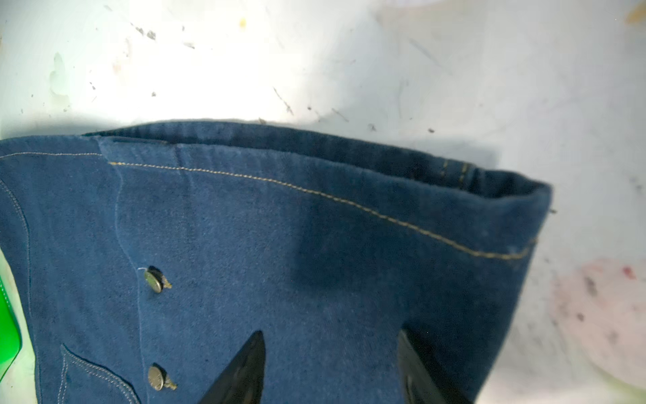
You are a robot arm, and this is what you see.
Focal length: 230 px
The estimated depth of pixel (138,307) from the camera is 16.9 centimeters.
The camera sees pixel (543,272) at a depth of 7.7 centimeters.
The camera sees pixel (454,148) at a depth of 8.4 centimeters.
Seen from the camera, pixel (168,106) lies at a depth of 14.3 centimeters.
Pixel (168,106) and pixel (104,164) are 7.0 centimeters apart.
